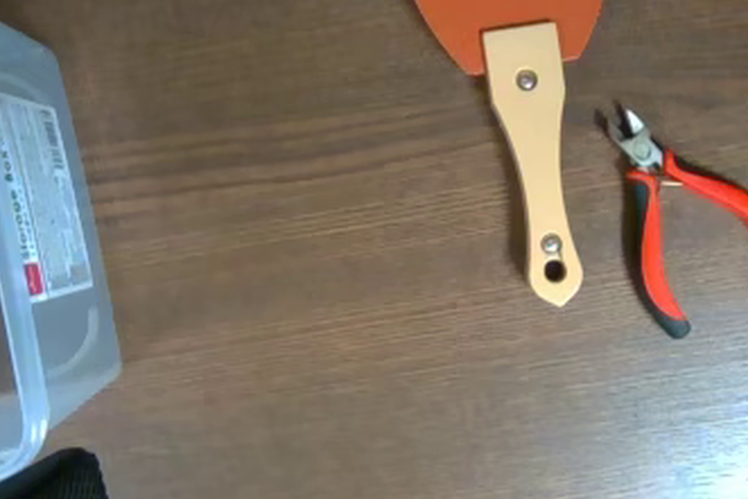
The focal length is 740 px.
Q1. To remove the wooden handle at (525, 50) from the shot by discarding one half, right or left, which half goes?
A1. right

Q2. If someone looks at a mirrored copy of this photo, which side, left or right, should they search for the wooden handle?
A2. left

